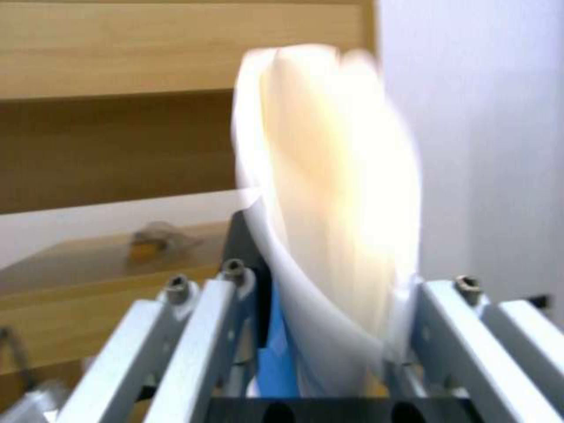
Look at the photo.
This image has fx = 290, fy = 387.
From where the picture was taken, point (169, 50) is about 35cm away.
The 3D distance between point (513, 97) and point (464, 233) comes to 51cm.
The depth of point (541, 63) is 130cm.
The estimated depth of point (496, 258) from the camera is 134cm.
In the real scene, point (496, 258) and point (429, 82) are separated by 71cm, point to point.
